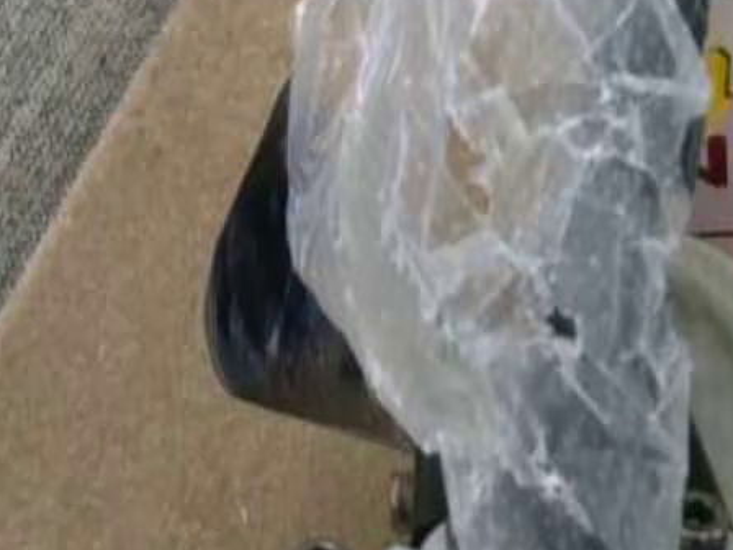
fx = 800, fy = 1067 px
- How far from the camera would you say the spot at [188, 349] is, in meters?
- 0.430 meters
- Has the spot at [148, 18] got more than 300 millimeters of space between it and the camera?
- yes
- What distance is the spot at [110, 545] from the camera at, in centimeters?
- 39.6 centimeters
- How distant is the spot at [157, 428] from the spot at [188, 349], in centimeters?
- 3.5 centimeters
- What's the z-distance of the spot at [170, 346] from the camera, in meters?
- 0.429 meters
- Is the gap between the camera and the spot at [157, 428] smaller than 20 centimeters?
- no
